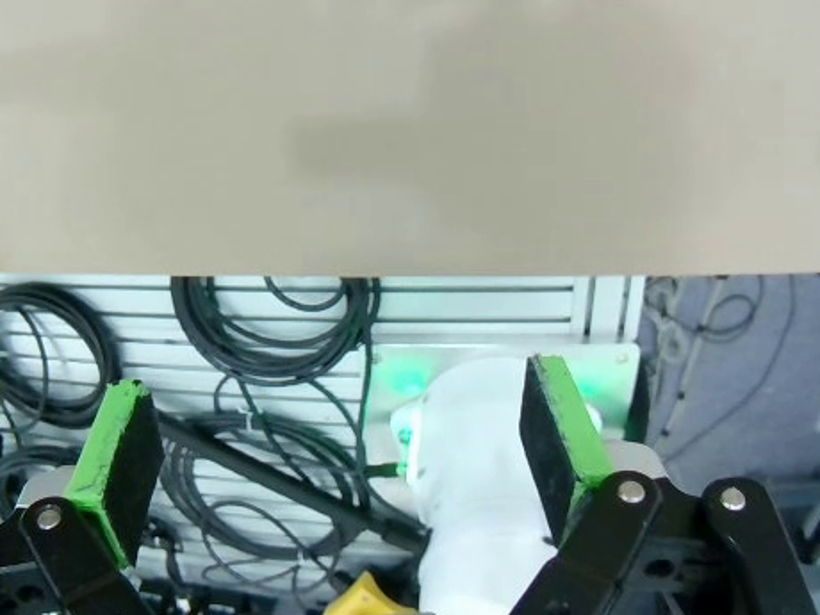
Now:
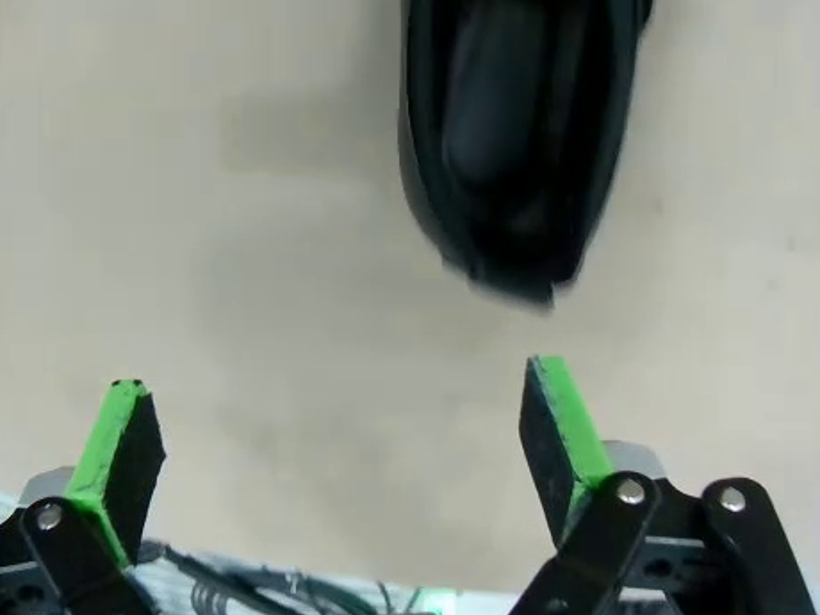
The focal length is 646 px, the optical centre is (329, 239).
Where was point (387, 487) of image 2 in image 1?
[213, 100]
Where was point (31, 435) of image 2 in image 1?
out of view
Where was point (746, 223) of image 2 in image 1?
out of view
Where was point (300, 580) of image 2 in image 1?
[254, 413]
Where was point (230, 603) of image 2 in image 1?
[198, 464]
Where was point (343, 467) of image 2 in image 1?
[164, 84]
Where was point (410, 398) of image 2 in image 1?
out of view
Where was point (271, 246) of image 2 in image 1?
out of view
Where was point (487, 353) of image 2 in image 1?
out of view
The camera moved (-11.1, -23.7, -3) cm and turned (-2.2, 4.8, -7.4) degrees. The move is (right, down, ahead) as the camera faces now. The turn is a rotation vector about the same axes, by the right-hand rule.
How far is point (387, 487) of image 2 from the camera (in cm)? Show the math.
Match in image 1: (213, 100)
Lens distortion: too large to triangulate
Depth: about 35.2 cm
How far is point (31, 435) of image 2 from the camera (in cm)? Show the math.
Match in image 1: out of view, so can't triangulate
Depth: about 38.8 cm
